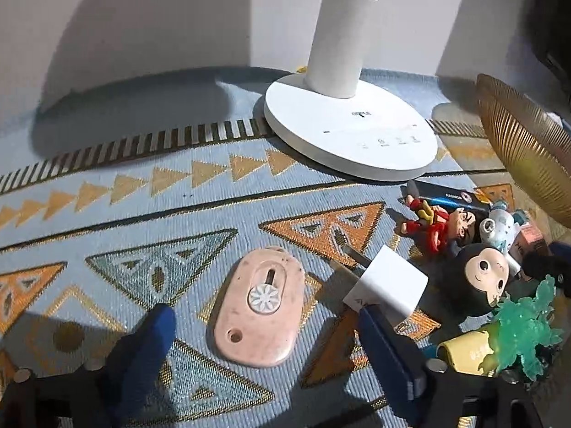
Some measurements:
Suppose the white charger is to be moved into the pink cutter's column of the photo. Is the needed shift toward the right?
a) yes
b) no
b)
Taking x to grow rightward, would the offset dx = x_object - x_centre for the white charger be negative or positive?
a) negative
b) positive
b)
